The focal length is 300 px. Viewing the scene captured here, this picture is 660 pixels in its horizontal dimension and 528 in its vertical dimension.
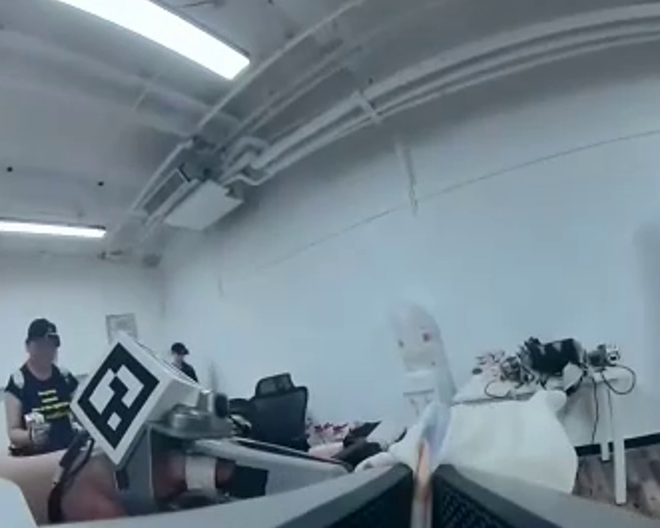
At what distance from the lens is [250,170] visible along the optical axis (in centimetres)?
276.8

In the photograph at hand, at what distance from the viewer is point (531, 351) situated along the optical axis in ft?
4.277

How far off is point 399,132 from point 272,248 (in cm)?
165.8

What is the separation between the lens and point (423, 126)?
232.3cm

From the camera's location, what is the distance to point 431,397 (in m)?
1.788

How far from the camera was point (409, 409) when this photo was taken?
6.453 ft

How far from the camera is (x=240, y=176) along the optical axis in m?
2.807

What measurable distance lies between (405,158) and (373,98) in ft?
1.868

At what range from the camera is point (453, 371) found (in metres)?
1.935

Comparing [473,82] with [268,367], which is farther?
[268,367]

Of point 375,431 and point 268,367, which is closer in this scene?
point 375,431

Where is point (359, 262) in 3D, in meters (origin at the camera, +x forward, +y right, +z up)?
(2.535, 0.242, 0.020)

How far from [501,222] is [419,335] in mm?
987

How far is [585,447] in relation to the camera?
126.4 cm

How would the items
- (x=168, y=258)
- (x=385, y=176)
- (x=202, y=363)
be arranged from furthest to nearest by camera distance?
1. (x=168, y=258)
2. (x=202, y=363)
3. (x=385, y=176)

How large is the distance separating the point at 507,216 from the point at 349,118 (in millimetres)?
1326

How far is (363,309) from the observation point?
246.0 centimetres

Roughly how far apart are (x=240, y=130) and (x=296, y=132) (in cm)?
72.0

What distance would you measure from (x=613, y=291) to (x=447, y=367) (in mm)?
1269

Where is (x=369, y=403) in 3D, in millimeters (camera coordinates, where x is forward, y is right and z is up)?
(2334, 286, -1154)

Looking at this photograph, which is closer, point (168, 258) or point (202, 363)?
point (202, 363)

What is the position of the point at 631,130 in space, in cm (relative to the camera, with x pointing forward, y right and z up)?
(132.8, 188.0, 103.8)

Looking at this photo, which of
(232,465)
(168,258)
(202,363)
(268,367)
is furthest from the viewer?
(168,258)
